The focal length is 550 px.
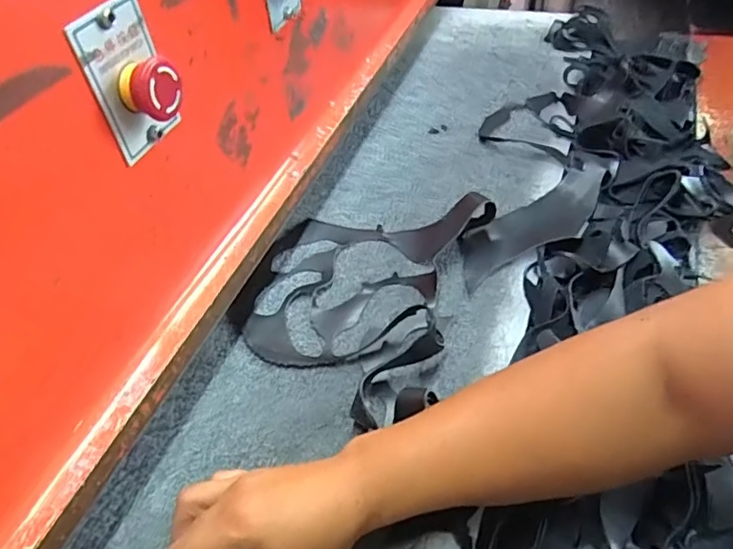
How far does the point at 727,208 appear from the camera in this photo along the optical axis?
0.593 metres

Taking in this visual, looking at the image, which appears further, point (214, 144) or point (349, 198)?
point (349, 198)

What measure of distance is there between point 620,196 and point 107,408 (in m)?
0.536

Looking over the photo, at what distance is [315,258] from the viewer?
22.18 inches

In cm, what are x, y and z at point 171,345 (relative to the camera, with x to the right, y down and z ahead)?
(-14.7, 5.3, 41.3)

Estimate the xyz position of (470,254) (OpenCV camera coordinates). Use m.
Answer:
(0.104, -0.019, 0.544)

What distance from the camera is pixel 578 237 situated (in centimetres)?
55.3

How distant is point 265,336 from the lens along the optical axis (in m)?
0.495

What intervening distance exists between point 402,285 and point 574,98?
0.382 metres

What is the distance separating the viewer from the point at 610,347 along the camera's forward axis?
1.096 feet

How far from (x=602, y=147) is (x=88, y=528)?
2.083 ft

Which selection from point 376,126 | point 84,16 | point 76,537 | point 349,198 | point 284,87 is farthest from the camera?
point 376,126

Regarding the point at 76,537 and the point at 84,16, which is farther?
the point at 76,537

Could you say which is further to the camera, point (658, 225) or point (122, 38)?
point (658, 225)

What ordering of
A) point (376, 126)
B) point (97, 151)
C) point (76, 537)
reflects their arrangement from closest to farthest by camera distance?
point (97, 151) → point (76, 537) → point (376, 126)

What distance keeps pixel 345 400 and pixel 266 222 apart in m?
0.179

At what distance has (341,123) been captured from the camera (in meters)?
0.615

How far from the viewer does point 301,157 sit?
1.881ft

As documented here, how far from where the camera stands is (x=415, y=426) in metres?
0.353

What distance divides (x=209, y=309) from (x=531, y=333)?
273mm

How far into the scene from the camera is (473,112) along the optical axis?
2.418 ft

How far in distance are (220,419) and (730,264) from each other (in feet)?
1.665

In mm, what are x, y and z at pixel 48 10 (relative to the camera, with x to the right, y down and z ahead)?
(-165, -137, 284)
